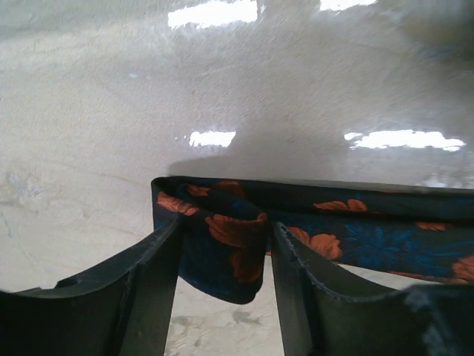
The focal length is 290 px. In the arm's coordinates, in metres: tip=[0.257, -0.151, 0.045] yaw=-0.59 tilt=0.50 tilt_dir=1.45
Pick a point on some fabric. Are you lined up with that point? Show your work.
Fabric: pixel (415, 235)
Where the gripper would land: (225, 228)
Gap right in the image ≈ 0.096 m
Gap up in the image ≈ -0.003 m
Image right, in the arm's axes = (cos(yaw), sin(yaw)) = (cos(-0.59), sin(-0.59)) = (0.831, -0.556)
Image up, in the arm's axes = (-sin(yaw), cos(yaw)) = (0.556, 0.831)
Move = gap right × image right + gap up × image up = 0.096 × (0.831, -0.556) + (-0.003) × (0.556, 0.831) = (0.078, -0.056) m
New position = tip + move = (0.257, -0.151) + (0.078, -0.056) = (0.335, -0.207) m
Distance to move = √(0.078² + (-0.056)²) = 0.096 m
Lined up (within 0.02 m)? 0.096 ≥ 0.02, so no
